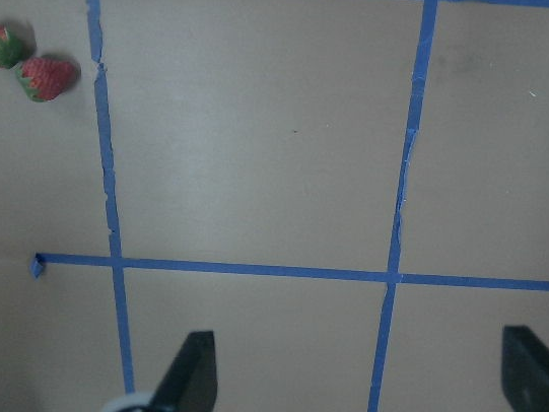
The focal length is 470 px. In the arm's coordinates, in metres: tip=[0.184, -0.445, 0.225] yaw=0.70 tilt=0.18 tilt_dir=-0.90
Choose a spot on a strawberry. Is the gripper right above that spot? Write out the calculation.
Strawberry: at (45, 77)
Going straight down, the gripper lands at: (338, 160)
Offset right in the image ≈ -0.211 m
Offset up in the image ≈ 0.074 m
Image right, in the arm's axes = (cos(yaw), sin(yaw)) = (cos(0.70), sin(0.70)) = (0.765, 0.644)
Image up, in the arm's axes = (-sin(yaw), cos(yaw)) = (-0.644, 0.765)
Move = offset right · image right + offset up · image up = -0.211 · (0.765, 0.644) + 0.074 · (-0.644, 0.765) = (-0.209, -0.079) m
New position = tip + move = (0.184, -0.445) + (-0.209, -0.079) = (-0.025, -0.524) m
Length of the move = √((-0.209)² + (-0.079)²) = 0.223 m
Lined up (within 0.02 m)? 0.223 ≥ 0.02, so no
